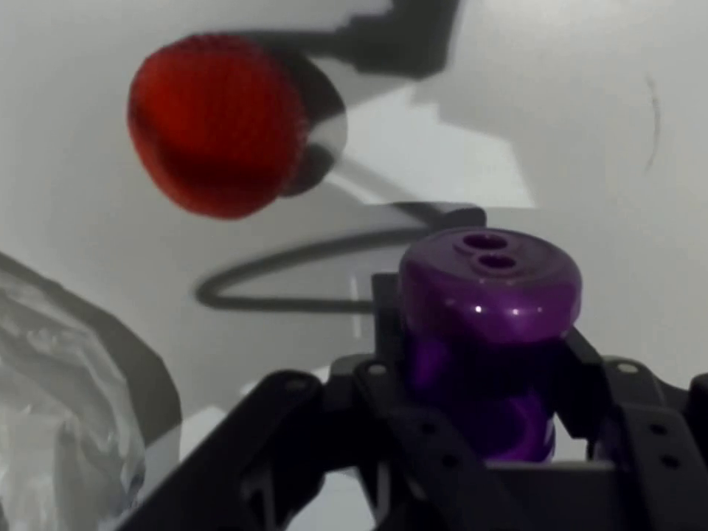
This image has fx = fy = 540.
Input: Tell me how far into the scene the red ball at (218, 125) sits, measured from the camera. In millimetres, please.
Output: 126 millimeters
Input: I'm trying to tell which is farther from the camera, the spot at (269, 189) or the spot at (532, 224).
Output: the spot at (532, 224)
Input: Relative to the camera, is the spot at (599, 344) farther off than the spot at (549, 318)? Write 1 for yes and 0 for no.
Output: 1
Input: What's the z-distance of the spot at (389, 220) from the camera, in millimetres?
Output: 178 millimeters
